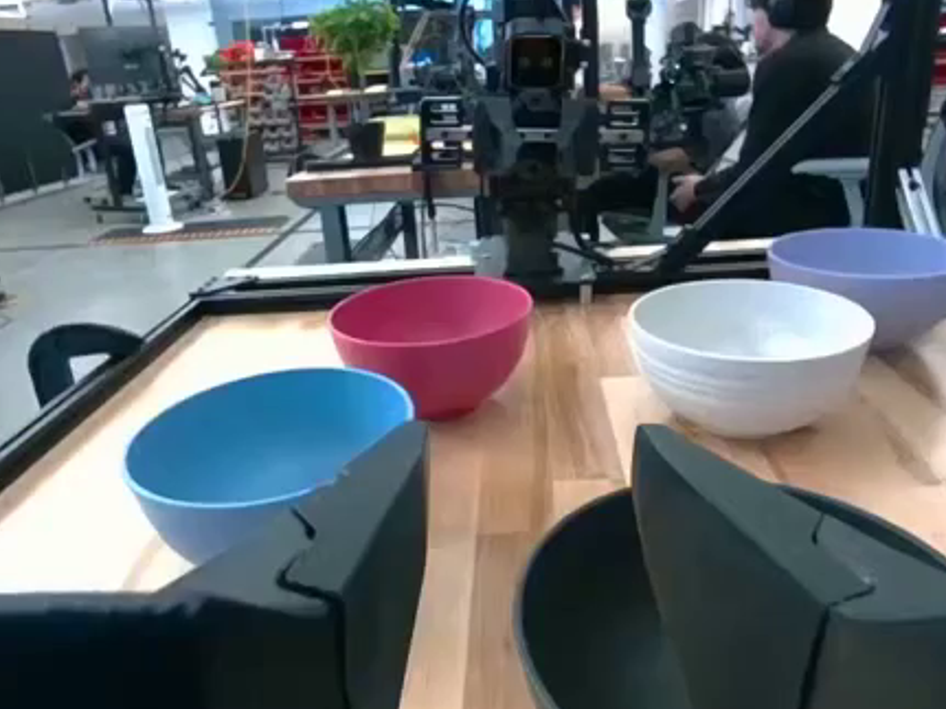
**Question:** Should a rope on the blue bowl at pixel [262, 437] be pulled rightwards to centre it in the frame?
**Answer:** yes

**Question:** If only the right half of the picture were kept, would the white bowl at pixel [725, 363] be cropped out?
**Answer:** no

